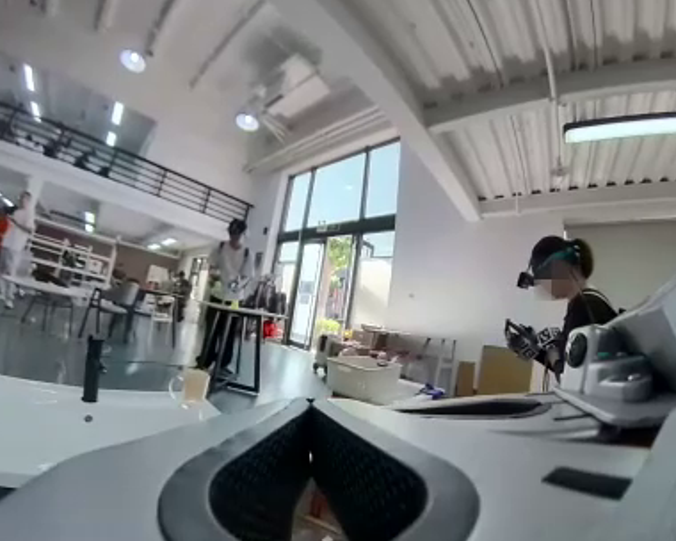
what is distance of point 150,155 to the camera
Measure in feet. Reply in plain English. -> From the viewpoint of this photo, point 150,155 is 17.1 ft away.
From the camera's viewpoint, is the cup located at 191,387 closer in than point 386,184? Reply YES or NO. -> YES
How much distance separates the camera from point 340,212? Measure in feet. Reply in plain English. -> The depth of point 340,212 is 18.5 ft.
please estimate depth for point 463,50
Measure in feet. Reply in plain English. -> The camera sees point 463,50 at a depth of 4.7 ft.
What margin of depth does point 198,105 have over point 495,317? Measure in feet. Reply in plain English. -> The extra depth of point 198,105 over point 495,317 is 8.7 ft.
